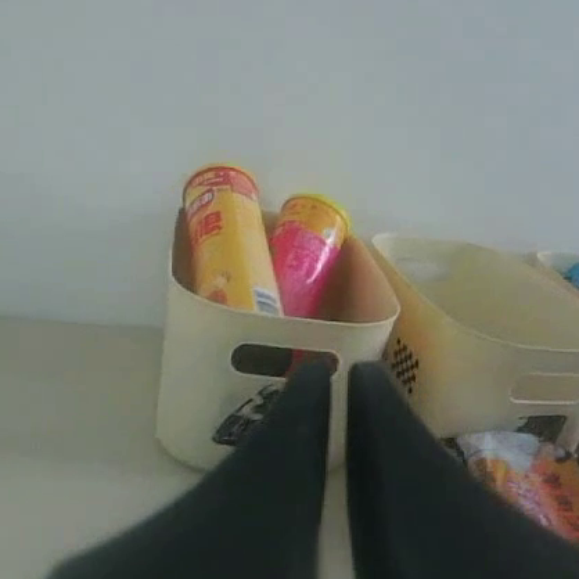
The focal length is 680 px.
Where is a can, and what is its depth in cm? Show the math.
Position in the image: (220, 196)
Edges: (191, 249), (265, 236)
Size in the image = sqrt((265 - 191)**2 + (249 - 236)**2) = 75 px
Actual size ~ 6.2 cm
Depth = focal length * actual size / size in the image = 680 * 6.2 / 75 = 56.2 cm
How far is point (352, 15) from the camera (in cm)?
61.1
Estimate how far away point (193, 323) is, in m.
0.472
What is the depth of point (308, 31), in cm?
60.9
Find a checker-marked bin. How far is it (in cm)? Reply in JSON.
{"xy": [492, 348], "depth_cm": 51.4}
